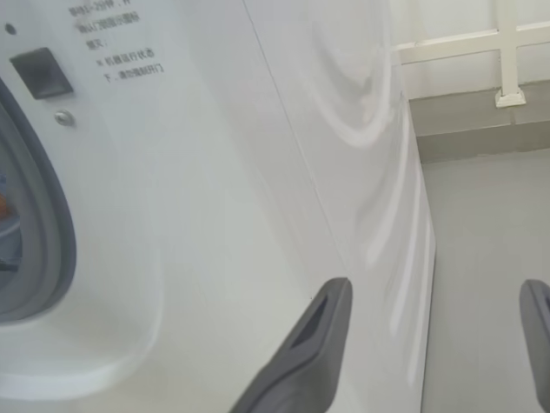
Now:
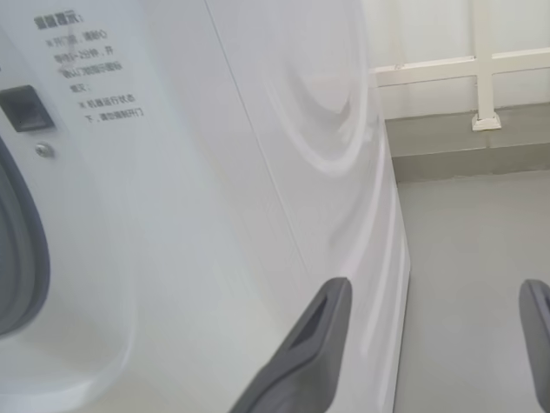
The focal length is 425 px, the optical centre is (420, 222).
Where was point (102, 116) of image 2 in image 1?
[120, 75]
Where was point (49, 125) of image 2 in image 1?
[68, 90]
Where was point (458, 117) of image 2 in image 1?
[481, 94]
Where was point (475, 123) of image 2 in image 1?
[499, 100]
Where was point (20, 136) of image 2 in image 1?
[39, 104]
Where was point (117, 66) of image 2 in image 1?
[135, 17]
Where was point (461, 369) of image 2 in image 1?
[492, 349]
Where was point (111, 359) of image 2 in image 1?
[141, 338]
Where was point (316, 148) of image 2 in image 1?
[342, 118]
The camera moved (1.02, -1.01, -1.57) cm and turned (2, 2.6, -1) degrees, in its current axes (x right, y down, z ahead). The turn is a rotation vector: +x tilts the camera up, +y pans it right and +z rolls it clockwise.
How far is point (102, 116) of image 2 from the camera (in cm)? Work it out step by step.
Same point in image 1: (120, 75)
Lens distortion: too large to triangulate
Depth by eye ≈ 18.5 cm
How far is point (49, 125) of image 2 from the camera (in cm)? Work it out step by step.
Same point in image 1: (68, 90)
Lens distortion: too large to triangulate
Depth by eye ≈ 20.8 cm
